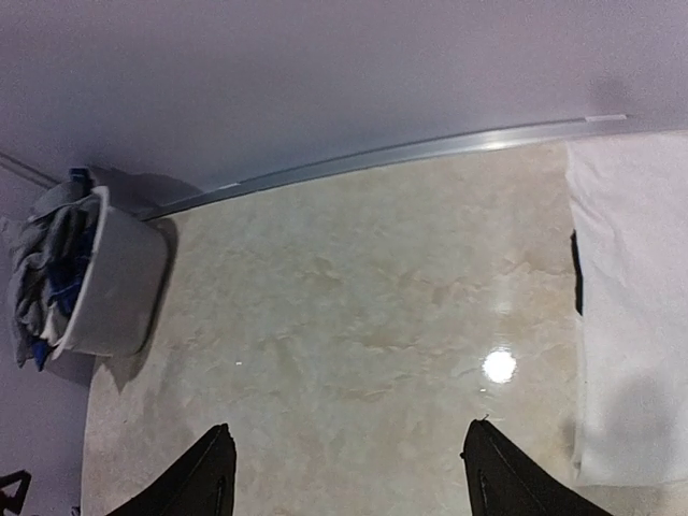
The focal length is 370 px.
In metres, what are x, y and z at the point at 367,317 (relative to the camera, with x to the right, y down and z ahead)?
(0.020, 0.056, 0.335)

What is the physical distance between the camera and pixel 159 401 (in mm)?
469

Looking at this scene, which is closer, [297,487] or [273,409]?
[297,487]

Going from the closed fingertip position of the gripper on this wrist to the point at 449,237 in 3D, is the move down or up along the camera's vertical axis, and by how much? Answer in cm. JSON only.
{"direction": "up", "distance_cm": 7.0}

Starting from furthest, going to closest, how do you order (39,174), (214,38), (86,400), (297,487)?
(86,400) → (39,174) → (297,487) → (214,38)

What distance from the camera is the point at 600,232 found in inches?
8.33

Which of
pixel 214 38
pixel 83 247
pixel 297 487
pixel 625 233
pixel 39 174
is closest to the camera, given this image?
pixel 625 233

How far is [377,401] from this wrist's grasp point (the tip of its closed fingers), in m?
0.222

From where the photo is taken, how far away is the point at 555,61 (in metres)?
0.236

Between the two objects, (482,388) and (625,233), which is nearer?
(625,233)

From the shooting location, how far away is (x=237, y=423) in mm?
376

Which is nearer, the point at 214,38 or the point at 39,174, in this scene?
the point at 214,38

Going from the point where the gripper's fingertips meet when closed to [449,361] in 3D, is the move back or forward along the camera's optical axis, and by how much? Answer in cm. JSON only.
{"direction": "forward", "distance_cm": 18.6}

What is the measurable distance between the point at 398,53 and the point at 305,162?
218mm

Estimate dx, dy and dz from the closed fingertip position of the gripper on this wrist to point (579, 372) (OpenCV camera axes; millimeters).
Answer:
(170, 32, 128)

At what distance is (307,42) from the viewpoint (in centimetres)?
27.3

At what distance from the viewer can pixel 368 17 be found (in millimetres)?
239

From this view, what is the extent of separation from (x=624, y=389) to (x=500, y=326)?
112 millimetres

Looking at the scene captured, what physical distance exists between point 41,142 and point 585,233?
771 millimetres

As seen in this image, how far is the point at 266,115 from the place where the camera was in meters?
0.379

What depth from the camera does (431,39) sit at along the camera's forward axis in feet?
0.817

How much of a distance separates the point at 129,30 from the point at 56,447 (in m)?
0.841

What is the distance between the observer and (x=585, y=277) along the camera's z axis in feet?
0.691

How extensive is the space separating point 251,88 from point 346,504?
16.09 inches

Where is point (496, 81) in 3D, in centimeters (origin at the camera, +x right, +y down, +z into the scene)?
(13.0, -15.2, 27.5)

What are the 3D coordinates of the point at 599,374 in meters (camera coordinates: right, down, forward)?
(0.159, 0.074, 0.184)

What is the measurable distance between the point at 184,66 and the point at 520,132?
0.338m
